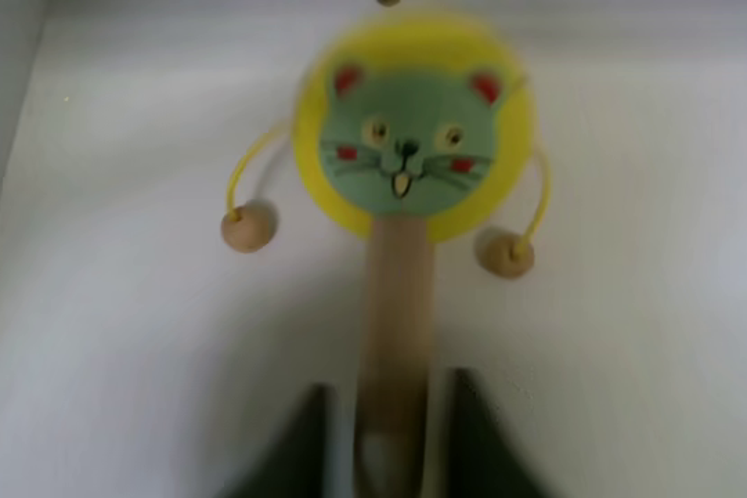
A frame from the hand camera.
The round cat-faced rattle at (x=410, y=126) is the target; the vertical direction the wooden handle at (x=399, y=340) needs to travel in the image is up.
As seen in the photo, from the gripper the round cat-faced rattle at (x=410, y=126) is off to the right.
